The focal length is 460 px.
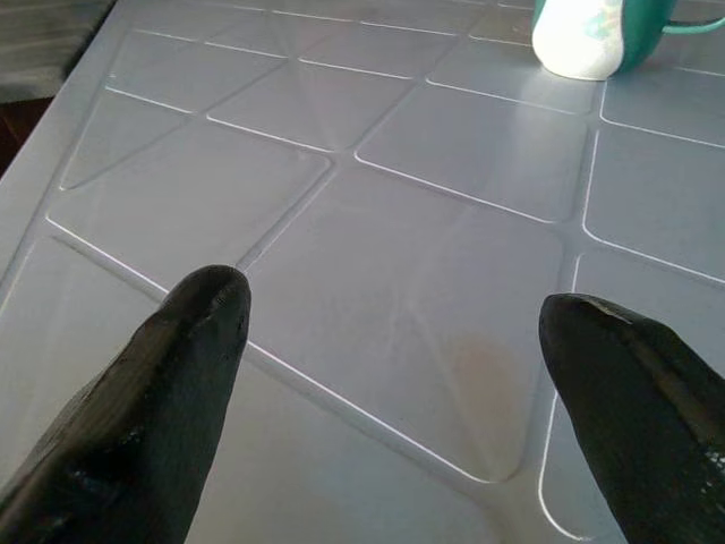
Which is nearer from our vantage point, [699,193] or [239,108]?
[699,193]

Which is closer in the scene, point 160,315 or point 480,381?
point 160,315

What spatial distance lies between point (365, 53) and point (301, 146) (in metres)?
0.150

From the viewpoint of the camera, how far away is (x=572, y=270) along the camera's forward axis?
16.0 cm

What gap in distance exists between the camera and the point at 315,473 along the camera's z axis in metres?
0.108

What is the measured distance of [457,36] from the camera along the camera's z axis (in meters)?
0.365

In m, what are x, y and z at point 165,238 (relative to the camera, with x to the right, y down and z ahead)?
(-0.079, -0.012, 0.182)

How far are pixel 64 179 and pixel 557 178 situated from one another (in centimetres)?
23.4

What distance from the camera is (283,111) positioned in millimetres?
270

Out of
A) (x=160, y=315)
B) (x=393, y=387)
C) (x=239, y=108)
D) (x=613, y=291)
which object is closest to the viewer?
(x=160, y=315)

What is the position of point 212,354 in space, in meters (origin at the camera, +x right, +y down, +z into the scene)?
(-0.026, 0.015, 0.079)

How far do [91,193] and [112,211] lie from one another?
2.4cm

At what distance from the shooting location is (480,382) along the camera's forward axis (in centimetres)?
12.6

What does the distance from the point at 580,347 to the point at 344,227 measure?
0.369ft

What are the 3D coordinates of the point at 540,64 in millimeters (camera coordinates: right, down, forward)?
(121, -140, 313)

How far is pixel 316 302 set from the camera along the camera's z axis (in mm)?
151

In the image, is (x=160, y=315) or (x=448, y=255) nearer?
(x=160, y=315)

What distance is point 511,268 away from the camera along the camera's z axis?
16.1 centimetres

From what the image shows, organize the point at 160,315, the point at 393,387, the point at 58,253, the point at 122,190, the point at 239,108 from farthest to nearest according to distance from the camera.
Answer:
the point at 239,108 > the point at 122,190 > the point at 58,253 > the point at 393,387 > the point at 160,315

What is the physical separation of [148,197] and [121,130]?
0.087m

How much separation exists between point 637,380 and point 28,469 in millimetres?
83

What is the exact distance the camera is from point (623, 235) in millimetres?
174

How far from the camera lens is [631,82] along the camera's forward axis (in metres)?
0.284
